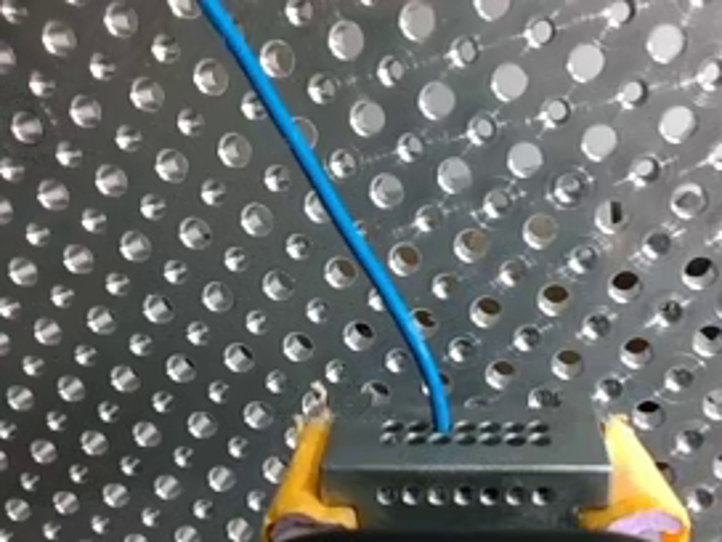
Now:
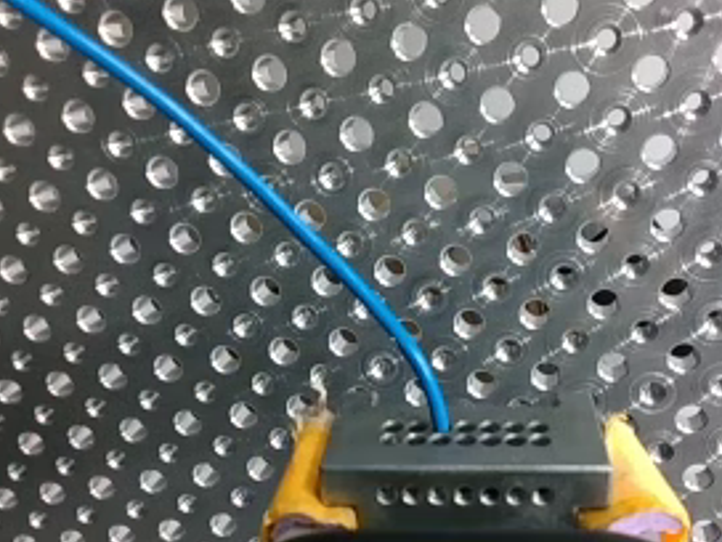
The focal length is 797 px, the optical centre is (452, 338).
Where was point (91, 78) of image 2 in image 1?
[316, 96]
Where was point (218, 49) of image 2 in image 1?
[457, 60]
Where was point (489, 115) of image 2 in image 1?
out of view
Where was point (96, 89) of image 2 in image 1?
[322, 106]
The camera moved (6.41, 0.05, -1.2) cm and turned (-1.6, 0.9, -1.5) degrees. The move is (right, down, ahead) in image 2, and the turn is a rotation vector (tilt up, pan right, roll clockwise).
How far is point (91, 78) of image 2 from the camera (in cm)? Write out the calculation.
Same point in image 1: (316, 96)
Lens distortion: small
Corrected for the turn = (316, 96) rotated by (1.6, -0.9, 1.5) degrees = (309, 67)
Shift in x = 309 − 91 = 218 px
Pixels from centre = 309 − 452 = -143 px
Depth = (focal length × move right − pixels from centre × move ahead) ÷ shift = (797 × 6.41 − (-143) × (-1.2)) ÷ 218 = (5108.77 − 171.6) ÷ 218 = 4937.17 ÷ 218 = 22.6 cm
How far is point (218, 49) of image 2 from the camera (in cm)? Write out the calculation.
Same point in image 1: (457, 60)
Lens distortion: small
Corrected for the turn = (457, 60) rotated by (1.6, -0.9, 1.5) degrees = (452, 35)
Shift in x = 452 − 218 = 234 px
Pixels from centre = 452 − 452 = 0 px
Depth = (focal length × move right − pixels from centre × move ahead) ÷ shift = (797 × 6.41 − 0 × (-1.2)) ÷ 234 = (5108.77 − 0) ÷ 234 = 5108.77 ÷ 234 = 21.8 cm
